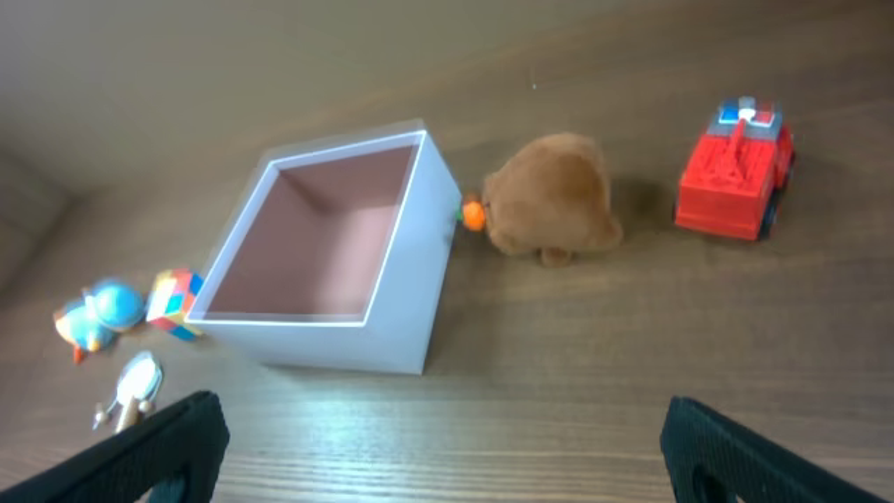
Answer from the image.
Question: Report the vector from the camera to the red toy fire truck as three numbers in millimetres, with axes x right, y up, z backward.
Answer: (181, 46, -277)

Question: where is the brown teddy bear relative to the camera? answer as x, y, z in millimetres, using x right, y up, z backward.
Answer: (71, 29, -327)

